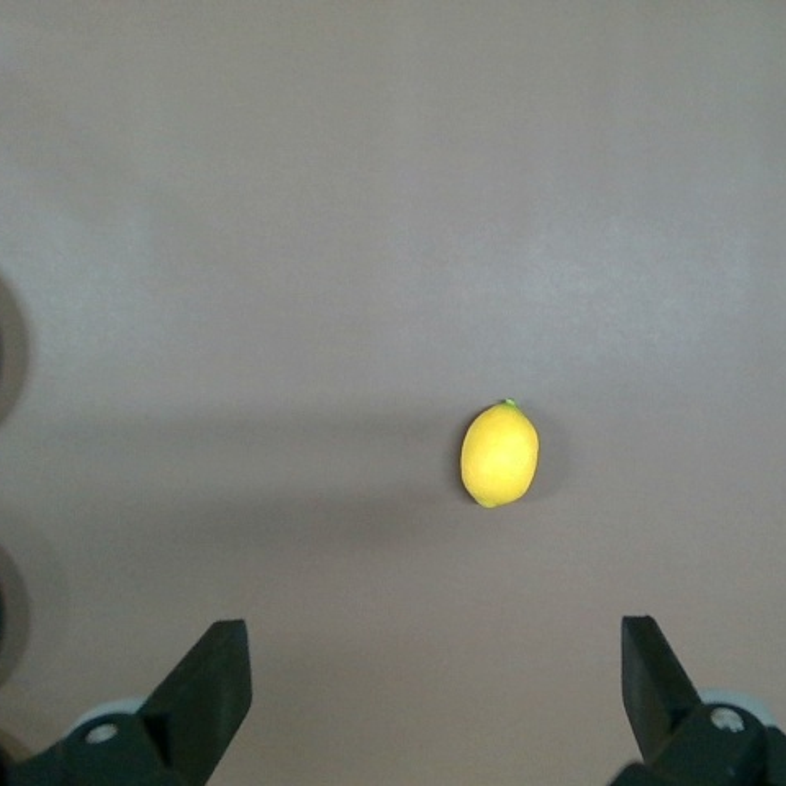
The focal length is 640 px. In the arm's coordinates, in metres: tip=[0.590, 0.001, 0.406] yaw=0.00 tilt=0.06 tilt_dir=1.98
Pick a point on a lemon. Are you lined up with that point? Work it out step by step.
Lemon: at (498, 451)
Spot straight below the gripper: (472, 440)
Offset right in the image ≈ 0.021 m
Offset up in the image ≈ -0.007 m
Image right, in the arm's axes = (cos(yaw), sin(yaw)) = (cos(0.00), sin(0.00)) = (1.000, 0.000)
Image up, in the arm's axes = (-sin(yaw), cos(yaw)) = (0.000, 1.000)
Move = offset right · image right + offset up · image up = 0.021 · (1.000, 0.000) + (-0.007) · (0.000, 1.000) = (0.021, -0.007) m
New position = tip + move = (0.590, 0.001) + (0.021, -0.007) = (0.611, -0.006) m
Distance to move = √(0.021² + (-0.007)²) = 0.022 m
Lined up (within 0.02 m)? 0.022 ≥ 0.02, so no
